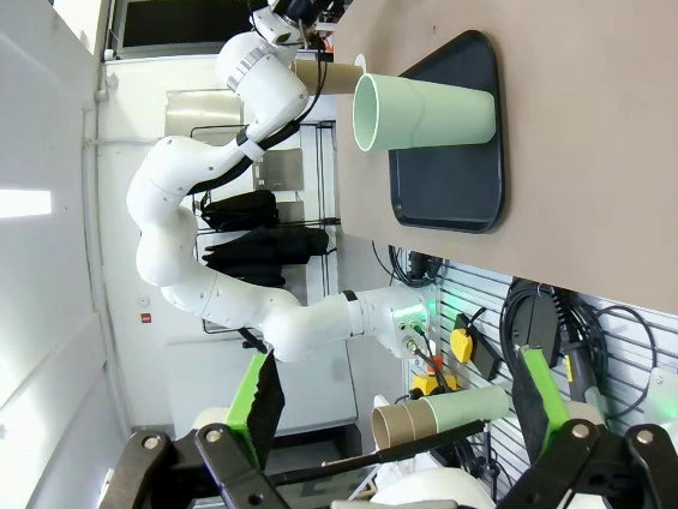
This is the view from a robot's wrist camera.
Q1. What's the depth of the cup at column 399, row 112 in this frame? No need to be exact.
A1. Approximately 44 cm.

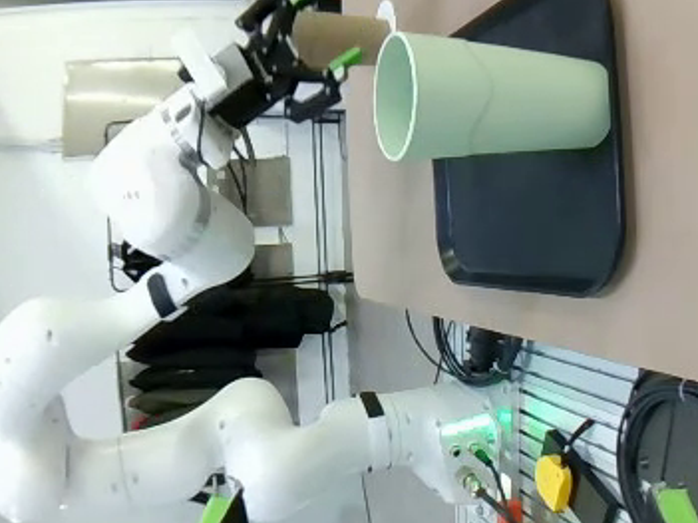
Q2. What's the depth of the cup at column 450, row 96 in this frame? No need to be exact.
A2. Approximately 44 cm.

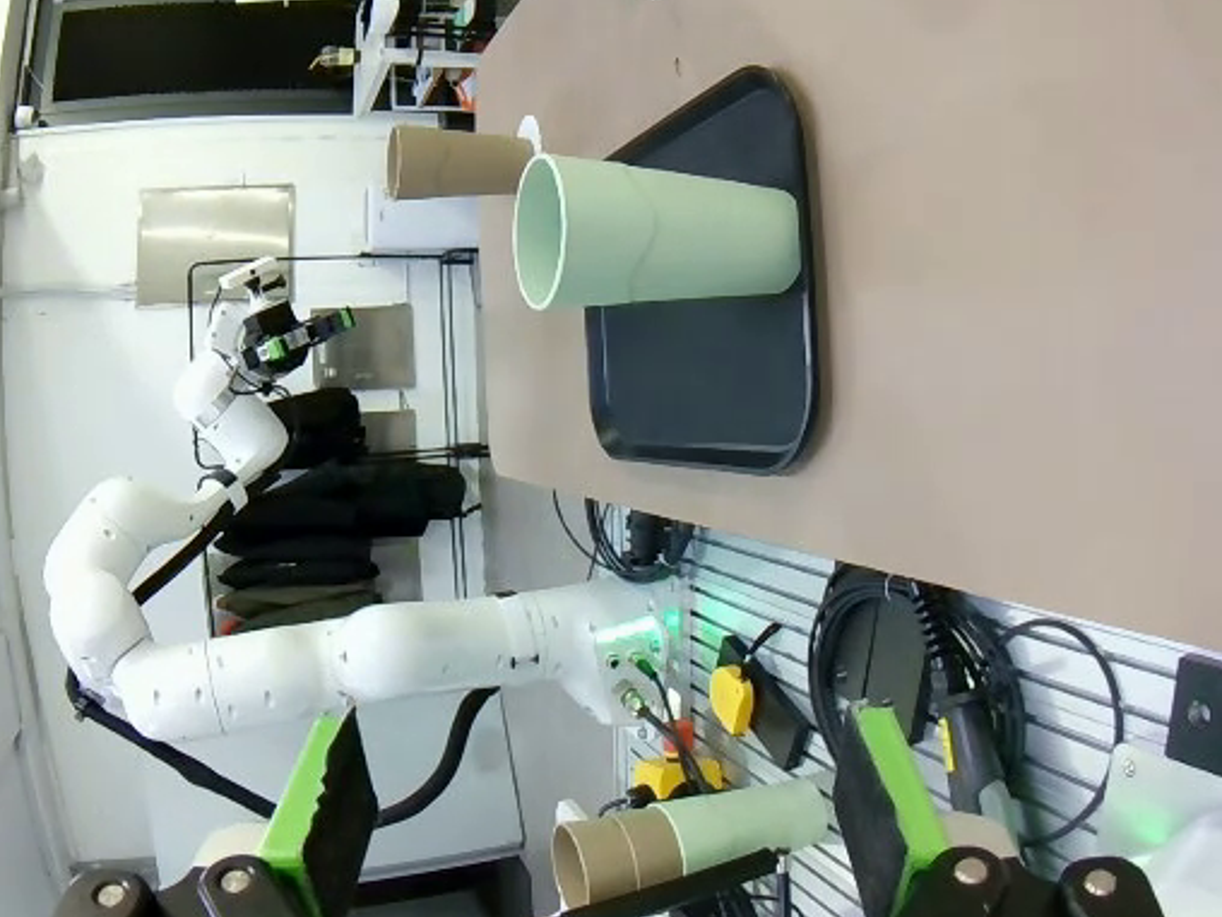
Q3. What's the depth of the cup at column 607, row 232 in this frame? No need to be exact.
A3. Approximately 44 cm.

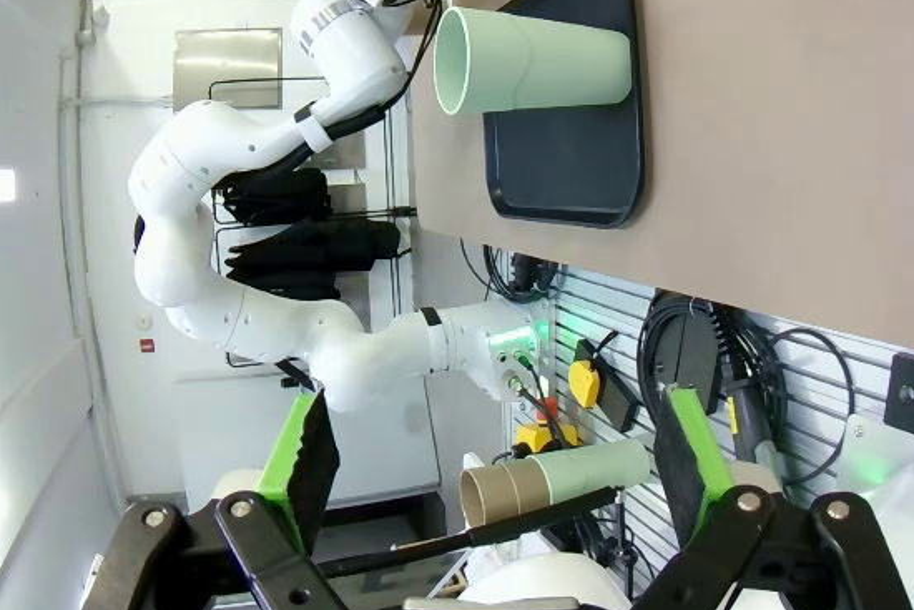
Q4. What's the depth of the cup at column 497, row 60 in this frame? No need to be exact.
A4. Approximately 44 cm.

